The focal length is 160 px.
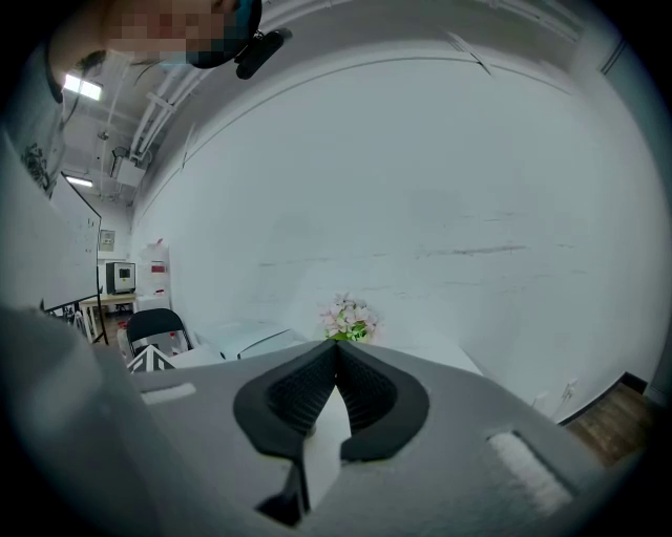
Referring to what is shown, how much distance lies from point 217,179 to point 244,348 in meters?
0.988

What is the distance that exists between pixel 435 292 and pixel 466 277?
0.357 ft

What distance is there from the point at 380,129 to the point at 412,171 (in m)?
0.221

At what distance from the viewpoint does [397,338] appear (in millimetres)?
466

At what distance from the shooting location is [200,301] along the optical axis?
2.716 feet

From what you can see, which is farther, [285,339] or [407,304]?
[285,339]

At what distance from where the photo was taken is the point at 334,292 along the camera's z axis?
0.536 meters

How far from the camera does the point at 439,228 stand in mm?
427

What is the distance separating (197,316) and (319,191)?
1105 millimetres

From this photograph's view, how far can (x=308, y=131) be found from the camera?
57.5cm

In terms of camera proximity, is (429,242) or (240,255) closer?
(429,242)

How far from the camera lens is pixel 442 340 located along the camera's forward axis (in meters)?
0.419

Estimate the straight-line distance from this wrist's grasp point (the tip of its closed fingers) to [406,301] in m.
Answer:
0.422

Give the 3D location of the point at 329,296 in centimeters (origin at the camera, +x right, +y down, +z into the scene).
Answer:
(-2.4, 10.3, 54.2)

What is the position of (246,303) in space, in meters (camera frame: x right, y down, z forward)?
(-0.419, 0.174, 0.675)

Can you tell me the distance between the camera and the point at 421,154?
43.6cm

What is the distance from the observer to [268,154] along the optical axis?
0.644 m

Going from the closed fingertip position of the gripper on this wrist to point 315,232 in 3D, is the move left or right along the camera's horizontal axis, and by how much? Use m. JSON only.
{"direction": "left", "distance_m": 0.067}

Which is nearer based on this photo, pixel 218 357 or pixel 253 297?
pixel 218 357

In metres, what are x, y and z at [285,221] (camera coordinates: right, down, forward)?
(-0.203, -0.178, 0.603)

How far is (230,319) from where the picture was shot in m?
0.717

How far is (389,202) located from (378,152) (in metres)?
0.201

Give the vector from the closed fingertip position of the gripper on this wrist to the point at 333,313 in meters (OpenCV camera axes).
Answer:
(0.000, 0.072, 0.310)

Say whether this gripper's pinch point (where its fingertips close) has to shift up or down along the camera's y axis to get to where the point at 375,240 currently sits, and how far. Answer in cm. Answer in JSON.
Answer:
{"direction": "up", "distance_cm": 13.5}

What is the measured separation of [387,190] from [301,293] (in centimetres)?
46.8
